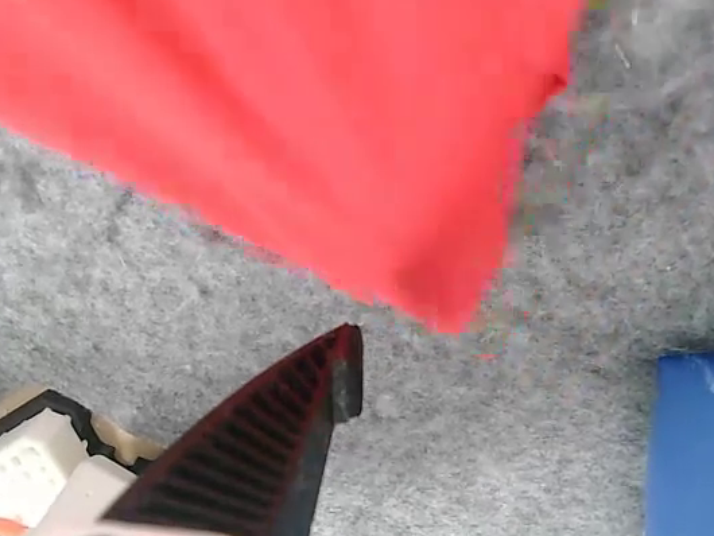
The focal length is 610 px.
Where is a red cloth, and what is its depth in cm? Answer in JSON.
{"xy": [275, 98], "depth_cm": 14.8}
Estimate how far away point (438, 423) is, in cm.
21.4
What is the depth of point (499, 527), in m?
0.243
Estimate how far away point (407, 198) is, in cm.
15.8
